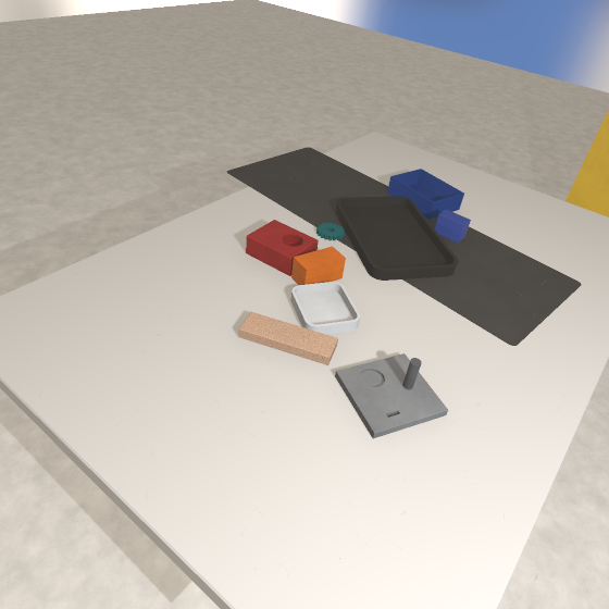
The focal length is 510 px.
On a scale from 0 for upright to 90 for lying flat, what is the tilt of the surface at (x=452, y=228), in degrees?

0

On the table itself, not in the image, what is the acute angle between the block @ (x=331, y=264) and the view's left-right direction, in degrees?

33

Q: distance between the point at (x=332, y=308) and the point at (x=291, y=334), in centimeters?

9.9

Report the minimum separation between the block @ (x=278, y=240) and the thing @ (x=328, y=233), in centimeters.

5.6

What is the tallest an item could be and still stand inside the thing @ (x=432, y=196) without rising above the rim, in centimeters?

3.5

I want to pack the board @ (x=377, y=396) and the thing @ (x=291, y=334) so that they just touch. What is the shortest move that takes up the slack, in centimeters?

1.9

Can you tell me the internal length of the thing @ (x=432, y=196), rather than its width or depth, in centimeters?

11.9

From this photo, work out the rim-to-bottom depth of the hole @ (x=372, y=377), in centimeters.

0.5

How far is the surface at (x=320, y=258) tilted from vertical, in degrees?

90

